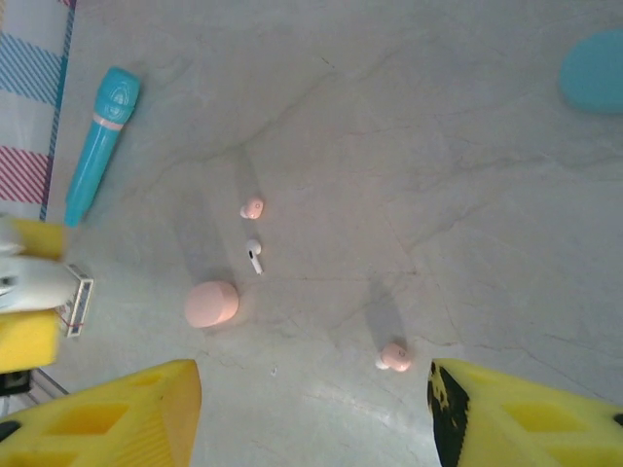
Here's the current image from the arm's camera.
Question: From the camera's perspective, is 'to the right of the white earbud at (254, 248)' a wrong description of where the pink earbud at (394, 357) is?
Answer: No

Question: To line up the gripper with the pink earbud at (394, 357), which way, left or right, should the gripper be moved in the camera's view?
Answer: Right

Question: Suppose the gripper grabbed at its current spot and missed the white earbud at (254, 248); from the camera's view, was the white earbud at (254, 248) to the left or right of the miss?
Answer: Left

